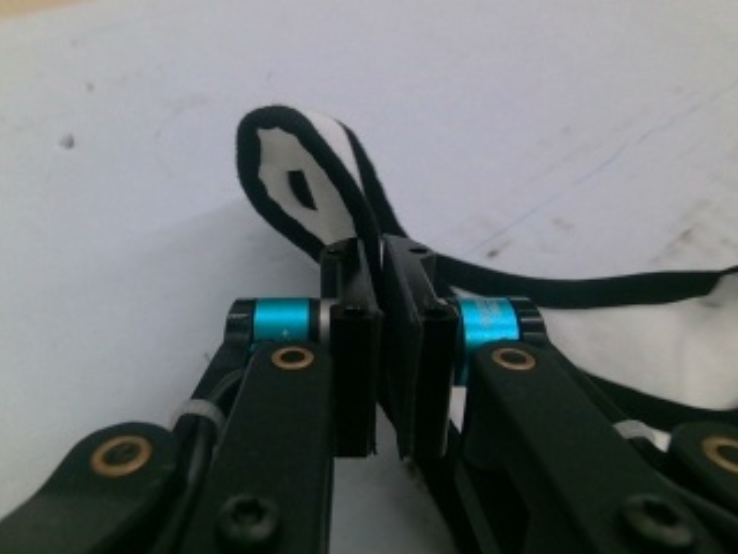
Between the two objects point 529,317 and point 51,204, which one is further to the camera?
point 51,204

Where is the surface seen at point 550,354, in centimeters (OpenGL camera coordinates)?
(2.7, -1.2, -7.8)

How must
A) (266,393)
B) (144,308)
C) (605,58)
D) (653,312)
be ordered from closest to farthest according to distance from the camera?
(266,393) < (144,308) < (653,312) < (605,58)

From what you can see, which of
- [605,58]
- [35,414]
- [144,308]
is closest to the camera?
[35,414]

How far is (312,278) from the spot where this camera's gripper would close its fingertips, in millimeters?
41

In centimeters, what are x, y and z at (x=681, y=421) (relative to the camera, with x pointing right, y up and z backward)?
(8.2, -3.8, -13.9)

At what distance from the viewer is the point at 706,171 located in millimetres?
216

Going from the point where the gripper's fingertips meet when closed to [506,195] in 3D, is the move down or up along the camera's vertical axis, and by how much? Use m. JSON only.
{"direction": "up", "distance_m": 0.032}

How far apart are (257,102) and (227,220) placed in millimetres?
64

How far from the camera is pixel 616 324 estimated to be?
0.524ft

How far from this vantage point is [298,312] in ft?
0.289

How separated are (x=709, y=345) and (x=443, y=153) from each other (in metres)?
0.108

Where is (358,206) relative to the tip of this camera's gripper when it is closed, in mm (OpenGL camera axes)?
(-3, 18, -2)

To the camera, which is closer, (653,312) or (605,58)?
(653,312)

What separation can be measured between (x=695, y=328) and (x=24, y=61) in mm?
265

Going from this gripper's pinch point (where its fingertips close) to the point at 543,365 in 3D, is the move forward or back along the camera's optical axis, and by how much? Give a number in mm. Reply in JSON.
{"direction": "back", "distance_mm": 37}

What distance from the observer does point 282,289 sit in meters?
0.146

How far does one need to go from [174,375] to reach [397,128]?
0.423 feet

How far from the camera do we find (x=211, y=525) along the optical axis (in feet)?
0.153

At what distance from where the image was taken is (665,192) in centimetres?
20.3

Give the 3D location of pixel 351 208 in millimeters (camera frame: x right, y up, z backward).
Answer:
(-4, 16, -115)

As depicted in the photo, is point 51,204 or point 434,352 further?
point 51,204

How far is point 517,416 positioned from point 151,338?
0.102m

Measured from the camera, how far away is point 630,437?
66 mm

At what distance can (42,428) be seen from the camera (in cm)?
11.2

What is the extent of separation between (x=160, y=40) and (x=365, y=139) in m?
0.106

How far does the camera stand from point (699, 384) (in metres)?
0.152
